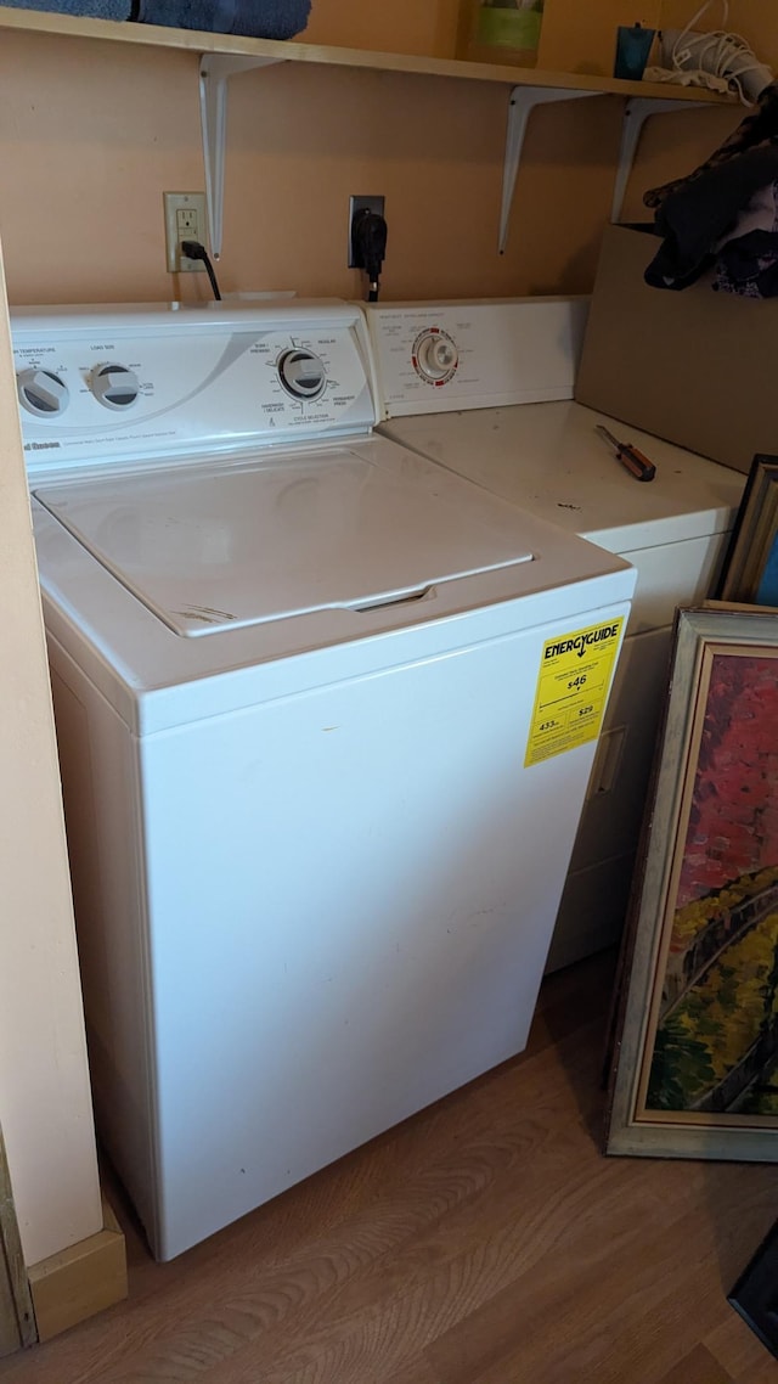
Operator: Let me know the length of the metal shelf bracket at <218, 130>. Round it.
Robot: Roughly 1 foot.
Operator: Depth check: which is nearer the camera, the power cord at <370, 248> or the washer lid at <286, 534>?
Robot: The washer lid.
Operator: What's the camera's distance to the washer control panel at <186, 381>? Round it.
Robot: Roughly 6 feet.
